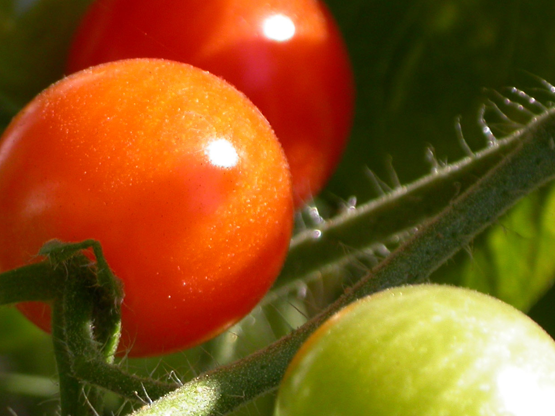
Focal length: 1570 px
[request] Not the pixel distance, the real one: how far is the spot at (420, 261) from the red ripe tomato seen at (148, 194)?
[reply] 0.023 m
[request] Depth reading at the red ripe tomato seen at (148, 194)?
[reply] 0.127 m
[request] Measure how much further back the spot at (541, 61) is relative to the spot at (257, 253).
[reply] 0.036 m
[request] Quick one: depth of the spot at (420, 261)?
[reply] 0.129 m
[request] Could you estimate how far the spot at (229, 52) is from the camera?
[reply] 0.148 m
